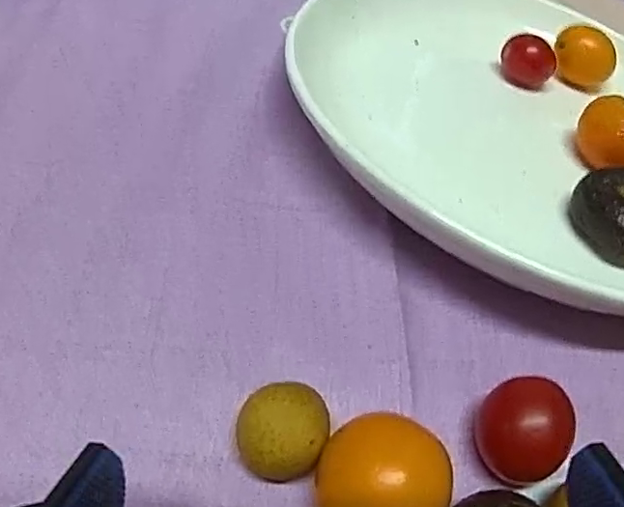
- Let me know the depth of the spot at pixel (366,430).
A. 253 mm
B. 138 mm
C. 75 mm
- B
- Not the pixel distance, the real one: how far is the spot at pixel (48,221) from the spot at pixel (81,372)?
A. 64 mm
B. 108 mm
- A
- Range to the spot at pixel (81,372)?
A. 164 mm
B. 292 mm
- A
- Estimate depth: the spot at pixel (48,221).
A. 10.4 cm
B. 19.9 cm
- B
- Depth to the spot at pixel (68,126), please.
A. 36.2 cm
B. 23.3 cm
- B
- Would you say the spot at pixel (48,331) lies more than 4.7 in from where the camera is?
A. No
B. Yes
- B
